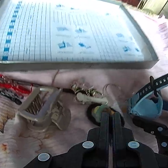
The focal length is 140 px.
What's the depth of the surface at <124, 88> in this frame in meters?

Roughly 0.254 metres

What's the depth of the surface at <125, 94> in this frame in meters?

Roughly 0.246 metres

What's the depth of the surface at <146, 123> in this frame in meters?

Roughly 0.172 metres

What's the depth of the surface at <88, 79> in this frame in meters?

Roughly 0.236 metres

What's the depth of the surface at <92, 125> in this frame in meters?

Roughly 0.174 metres

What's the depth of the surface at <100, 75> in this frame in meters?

Roughly 0.251 metres

